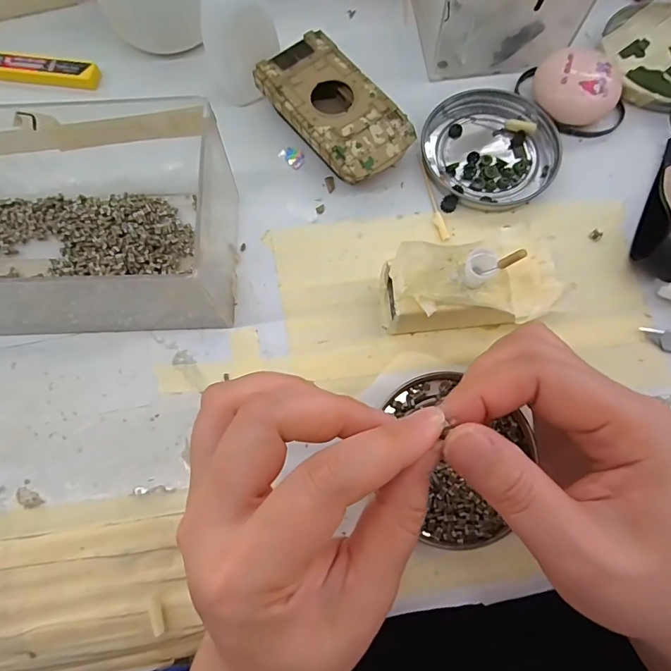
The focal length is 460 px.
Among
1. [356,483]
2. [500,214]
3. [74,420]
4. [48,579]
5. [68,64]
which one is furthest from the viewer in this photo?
[68,64]

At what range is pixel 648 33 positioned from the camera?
0.299 metres

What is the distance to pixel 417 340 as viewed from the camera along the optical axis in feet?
0.797

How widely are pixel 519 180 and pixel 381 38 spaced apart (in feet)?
0.451

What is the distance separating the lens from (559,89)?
0.870ft

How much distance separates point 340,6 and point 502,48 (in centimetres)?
11.5

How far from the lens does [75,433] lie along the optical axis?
0.234 metres

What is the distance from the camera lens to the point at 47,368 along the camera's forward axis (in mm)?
245

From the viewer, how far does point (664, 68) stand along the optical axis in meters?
0.290

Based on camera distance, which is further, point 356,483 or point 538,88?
point 538,88

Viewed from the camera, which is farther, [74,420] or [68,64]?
[68,64]

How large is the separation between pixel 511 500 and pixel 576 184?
0.208 m

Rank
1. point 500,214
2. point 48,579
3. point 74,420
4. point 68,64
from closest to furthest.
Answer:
1. point 48,579
2. point 74,420
3. point 500,214
4. point 68,64

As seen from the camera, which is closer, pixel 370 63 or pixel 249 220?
pixel 249 220

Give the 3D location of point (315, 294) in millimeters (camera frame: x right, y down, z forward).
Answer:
(-11, -22, 253)

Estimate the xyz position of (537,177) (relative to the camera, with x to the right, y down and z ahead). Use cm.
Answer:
(12.0, -9.4, 27.1)

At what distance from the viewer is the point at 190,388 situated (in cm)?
23.9

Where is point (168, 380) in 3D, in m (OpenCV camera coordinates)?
(-0.088, 0.024, 0.241)

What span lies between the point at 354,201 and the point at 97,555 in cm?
22.5

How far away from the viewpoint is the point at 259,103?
0.291m

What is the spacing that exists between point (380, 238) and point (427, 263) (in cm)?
4.9

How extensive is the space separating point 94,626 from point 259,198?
0.229 metres

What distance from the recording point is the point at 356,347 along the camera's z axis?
0.243 m
